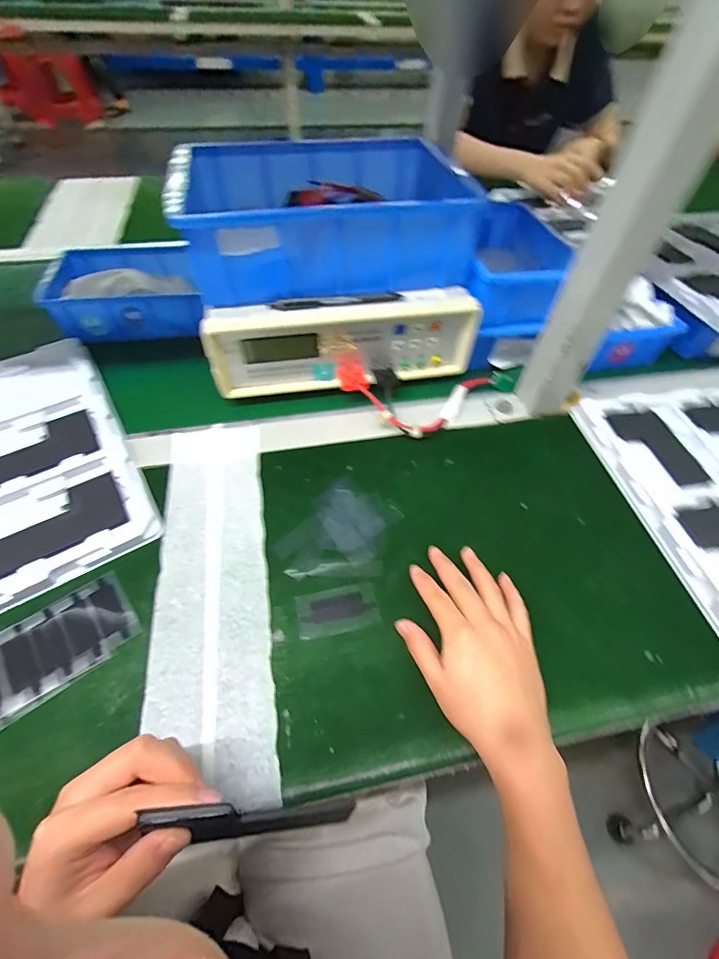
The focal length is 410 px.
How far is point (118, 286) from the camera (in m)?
0.517
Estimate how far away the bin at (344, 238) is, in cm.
46.3
